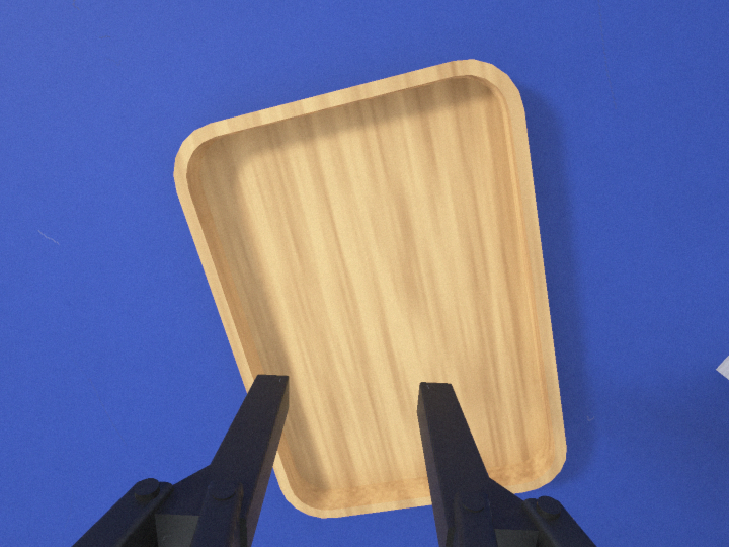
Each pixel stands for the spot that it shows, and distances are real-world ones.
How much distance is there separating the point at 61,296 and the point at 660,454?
341mm

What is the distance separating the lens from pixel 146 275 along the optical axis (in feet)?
0.812

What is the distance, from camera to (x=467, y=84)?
0.676 feet

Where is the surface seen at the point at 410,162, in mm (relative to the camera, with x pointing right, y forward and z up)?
(21, 218, 51)

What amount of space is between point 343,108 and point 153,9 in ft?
0.309

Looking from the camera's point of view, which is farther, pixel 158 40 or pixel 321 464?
pixel 321 464

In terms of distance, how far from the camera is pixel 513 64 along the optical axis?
0.205m

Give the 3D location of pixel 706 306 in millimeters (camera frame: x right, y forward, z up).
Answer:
(170, 233, -16)

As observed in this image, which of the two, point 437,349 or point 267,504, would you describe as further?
point 267,504

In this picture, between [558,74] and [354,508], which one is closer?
[558,74]

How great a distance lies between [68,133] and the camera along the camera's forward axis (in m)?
0.227

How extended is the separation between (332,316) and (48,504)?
233 mm

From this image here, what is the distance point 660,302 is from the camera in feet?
0.769

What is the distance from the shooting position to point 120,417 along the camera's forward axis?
27.7cm

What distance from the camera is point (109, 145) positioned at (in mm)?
228

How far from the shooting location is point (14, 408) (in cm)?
28.0

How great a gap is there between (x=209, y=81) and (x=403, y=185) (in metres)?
0.101
